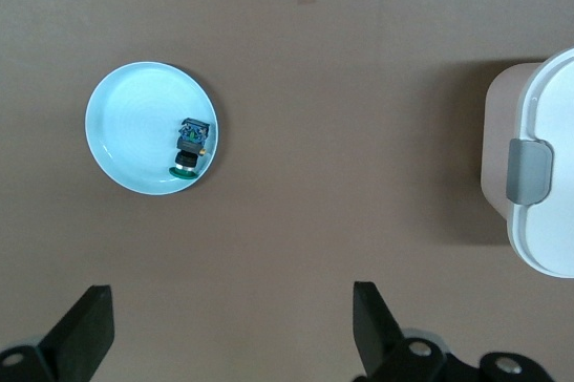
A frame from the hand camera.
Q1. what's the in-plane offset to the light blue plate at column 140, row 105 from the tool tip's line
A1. Left: 15.8 centimetres, up: 7.0 centimetres

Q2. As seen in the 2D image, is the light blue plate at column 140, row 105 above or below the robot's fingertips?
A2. Above

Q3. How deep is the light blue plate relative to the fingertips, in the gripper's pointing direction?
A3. 40.5 centimetres

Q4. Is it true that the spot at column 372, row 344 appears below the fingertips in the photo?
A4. Yes

